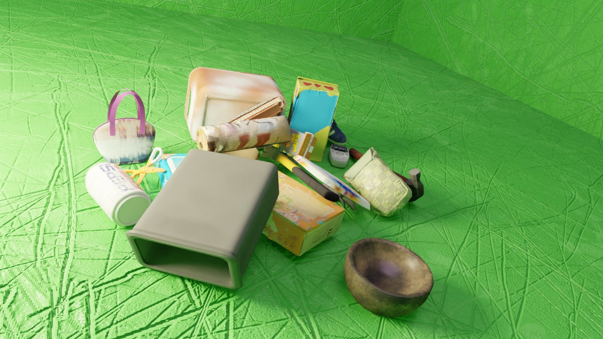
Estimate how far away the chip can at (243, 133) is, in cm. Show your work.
Edge pixels: (195, 141), (290, 128)
Actual size across the view ≈ 23.1 cm
Size in pixels = √((290 − 195)² + (141 − 128)²) = 96 px
Focal length ≈ 430 px
Distance from the camera = focal length × actual size ÷ size in pixels = 430 × 23.1 ÷ 96 = 103.5 cm
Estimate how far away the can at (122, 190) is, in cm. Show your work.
Edge pixels: (90, 167), (140, 218)
Actual size across the view ≈ 13.8 cm
Size in pixels = √((140 − 90)² + (218 − 167)²) = 71 px
Distance from the camera = focal length × actual size ÷ size in pixels = 430 × 13.8 ÷ 71 = 83.6 cm
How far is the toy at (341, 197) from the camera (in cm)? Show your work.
Edge pixels: (322, 183), (355, 204)
Actual size across the view ≈ 9.9 cm
Size in pixels = √((355 − 322)² + (204 − 183)²) = 39 px
Distance from the camera = focal length × actual size ÷ size in pixels = 430 × 9.9 ÷ 39 = 109.2 cm
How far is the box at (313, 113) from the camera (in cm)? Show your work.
Edge pixels: (328, 82), (311, 160)
Actual size across the view ≈ 22.8 cm
Size in pixels = √((328 − 311)² + (160 − 82)²) = 80 px
Distance from the camera = focal length × actual size ÷ size in pixels = 430 × 22.8 ÷ 80 = 122.5 cm
